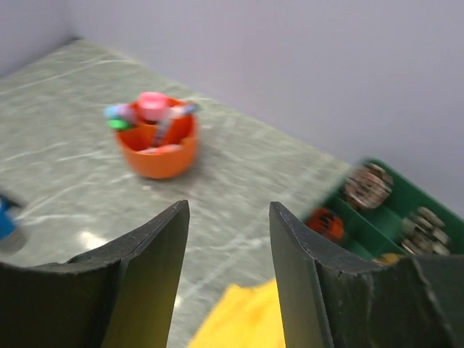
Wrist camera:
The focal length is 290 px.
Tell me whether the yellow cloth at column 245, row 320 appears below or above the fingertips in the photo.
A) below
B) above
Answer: A
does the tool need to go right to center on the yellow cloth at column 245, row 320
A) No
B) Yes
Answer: B
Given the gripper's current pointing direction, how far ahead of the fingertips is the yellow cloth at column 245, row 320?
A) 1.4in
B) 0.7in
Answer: B
